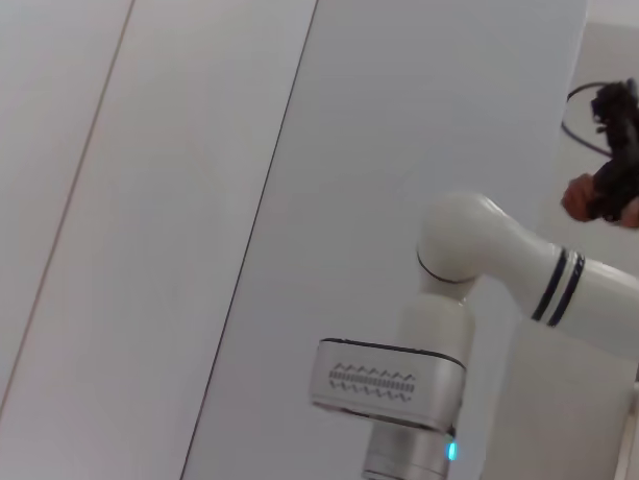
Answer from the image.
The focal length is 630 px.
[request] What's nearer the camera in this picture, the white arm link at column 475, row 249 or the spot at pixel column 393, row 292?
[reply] the white arm link at column 475, row 249
